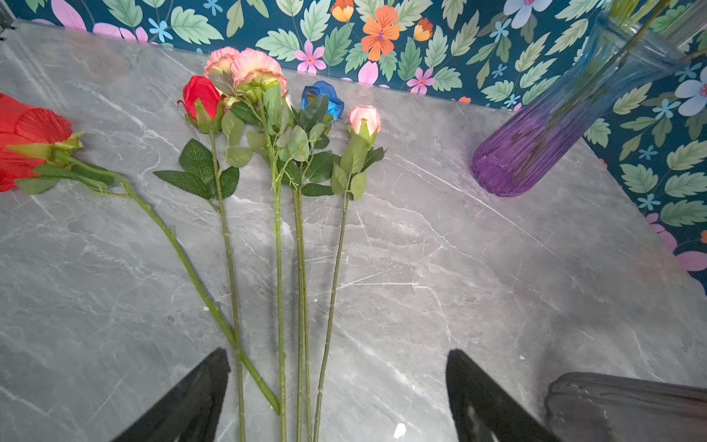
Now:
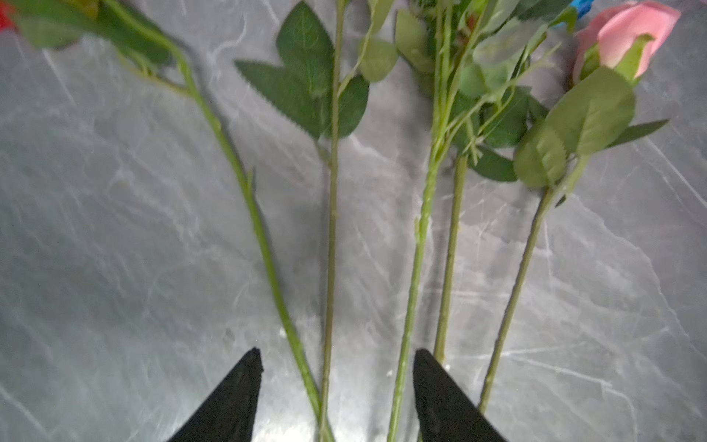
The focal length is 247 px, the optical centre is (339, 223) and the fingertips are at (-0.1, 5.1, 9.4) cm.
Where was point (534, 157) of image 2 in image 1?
[336, 181]
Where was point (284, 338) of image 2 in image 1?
[207, 311]
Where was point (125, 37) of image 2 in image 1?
[86, 176]
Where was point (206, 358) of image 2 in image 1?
[156, 336]
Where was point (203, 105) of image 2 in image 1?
[138, 200]
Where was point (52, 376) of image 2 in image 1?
[47, 375]
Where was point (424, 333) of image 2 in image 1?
[297, 286]
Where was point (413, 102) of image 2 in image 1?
[266, 171]
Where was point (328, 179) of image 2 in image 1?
[220, 219]
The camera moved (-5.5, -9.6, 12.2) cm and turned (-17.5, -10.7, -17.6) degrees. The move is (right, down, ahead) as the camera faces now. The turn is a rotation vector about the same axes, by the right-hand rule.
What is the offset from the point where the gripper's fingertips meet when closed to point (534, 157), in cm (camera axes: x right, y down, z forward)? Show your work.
Match in image 1: (336, 181)
Lens distortion: small
Without the rotation = (336, 181) rotated by (17.5, 10.7, 17.6) degrees = (412, 104)
Disparity in x = 412 − 534 = -122 px
Pixels from centre = 412 − 339 = 73 px
Depth = (focal length × move right − pixels from centre × move ahead) ÷ disparity = (247 × (-5.5) − 73 × 12.2) ÷ (-122) = (-1358.5 − 890.6) ÷ (-122) = -2249.1 ÷ (-122) = 18.4 cm
Right of the camera ≈ 14.6 cm
Down from the camera ≈ -4.7 cm
From the fingertips = (right, down, depth) − fingertips = (14.6, -4.7, 18.4) − (-0.1, 5.1, 9.4) = (14.7, -9.8, 9.0) cm
Between the fingers? no
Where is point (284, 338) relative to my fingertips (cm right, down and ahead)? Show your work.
Match in image 1: (207, 311)
Lens distortion: small
Without the rotation = (207, 311) rotated by (17.5, 10.7, 17.6) degrees = (258, 198)
Disparity in y = 198 − 338 = -140 px
Pixels from centre = 198 − 223 = -25 px
Depth = (focal length × move down − pixels from centre × move ahead) ÷ disparity = (247 × (-9.6) − (-25) × 12.2) ÷ (-140) = (-2371.2 − (-305)) ÷ (-140) = -2066.2 ÷ (-140) = 14.8 cm
Right of the camera ≈ -3.3 cm
Down from the camera ≈ 6.4 cm
From the fingertips = (right, down, depth) − fingertips = (-3.3, 6.4, 14.8) − (-0.1, 5.1, 9.4) = (-3.2, 1.3, 5.4) cm
Between the fingers? no
